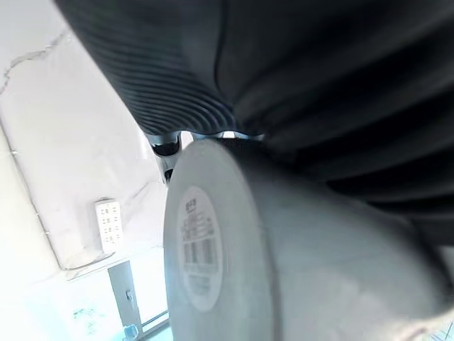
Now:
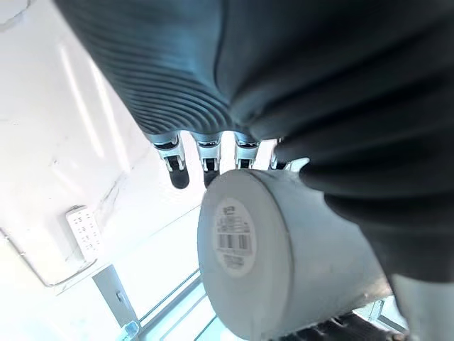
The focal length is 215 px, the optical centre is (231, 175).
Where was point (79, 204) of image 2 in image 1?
[109, 196]
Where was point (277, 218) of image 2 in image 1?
moved
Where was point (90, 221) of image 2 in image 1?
[115, 214]
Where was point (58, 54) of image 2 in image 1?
hidden
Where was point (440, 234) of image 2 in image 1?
on the gripper
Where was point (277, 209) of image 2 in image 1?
moved
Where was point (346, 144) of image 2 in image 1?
on the gripper
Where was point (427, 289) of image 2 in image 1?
out of view
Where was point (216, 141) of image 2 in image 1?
moved
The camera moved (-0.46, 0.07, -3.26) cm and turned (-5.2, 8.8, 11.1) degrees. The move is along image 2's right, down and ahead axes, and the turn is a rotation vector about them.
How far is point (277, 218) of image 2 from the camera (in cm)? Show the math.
In image 1: it moved, so can't triangulate
Depth by eye ≈ 8.0 cm
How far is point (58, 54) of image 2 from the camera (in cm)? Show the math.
In image 1: hidden, so can't triangulate
Depth by eye ≈ 45.7 cm
